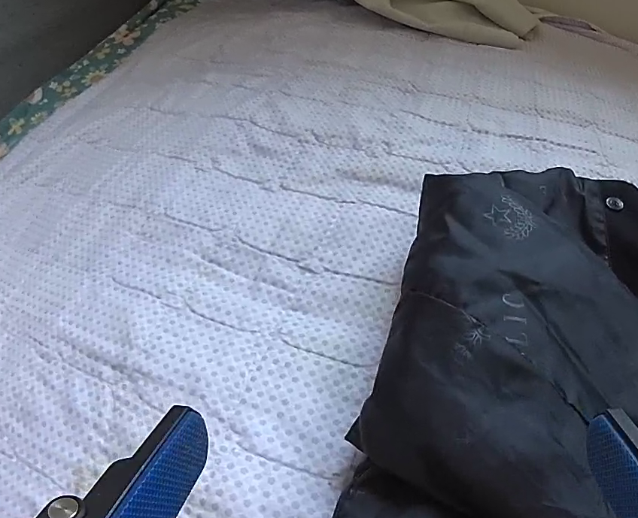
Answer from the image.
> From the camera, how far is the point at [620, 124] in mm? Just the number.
446
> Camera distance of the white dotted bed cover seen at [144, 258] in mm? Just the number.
334
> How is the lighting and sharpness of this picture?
The scene is lit well enough to see clearly, though the image is slightly soft.
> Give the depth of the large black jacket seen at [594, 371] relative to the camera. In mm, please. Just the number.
195
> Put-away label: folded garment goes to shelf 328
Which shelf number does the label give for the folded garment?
The label says the folded garment goes to shelf 328.
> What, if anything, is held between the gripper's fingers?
nothing
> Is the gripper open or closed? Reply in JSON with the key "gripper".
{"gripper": "open"}
